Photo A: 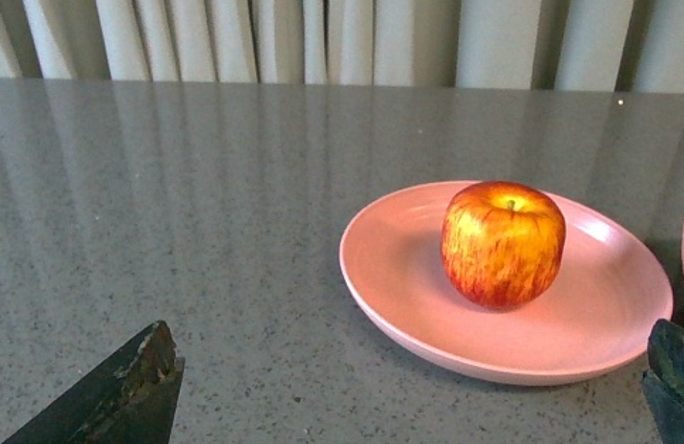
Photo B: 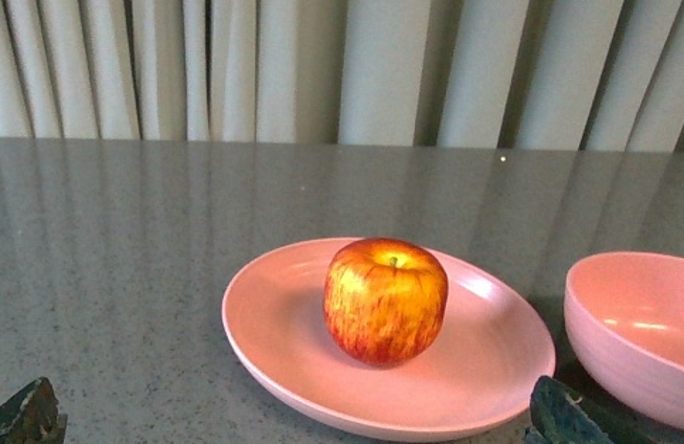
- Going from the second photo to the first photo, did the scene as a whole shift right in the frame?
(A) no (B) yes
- B
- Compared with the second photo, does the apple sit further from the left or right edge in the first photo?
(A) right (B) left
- B
